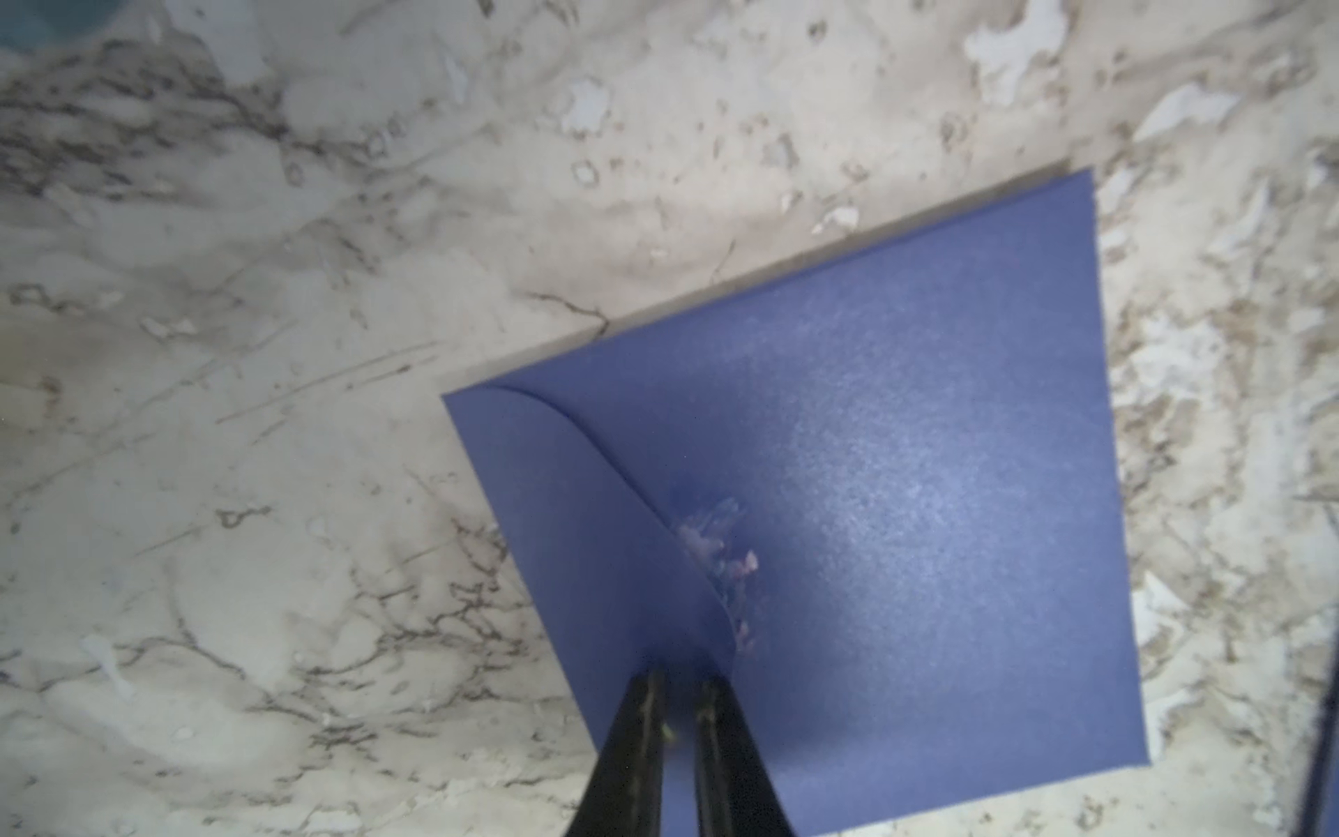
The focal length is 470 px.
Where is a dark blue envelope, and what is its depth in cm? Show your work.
Position in the image: (870, 507)
Edge pixels: (561, 662), (1116, 466)
Apparent size = √((1116 - 561)² + (662 - 466)²) = 589 px
True size ≈ 11.3 cm
Depth = focal length · true size / apparent size = 470 · 11.3 / 589 = 9.0 cm
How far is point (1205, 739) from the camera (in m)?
0.10
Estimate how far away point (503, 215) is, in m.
0.08
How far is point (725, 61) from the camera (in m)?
0.07
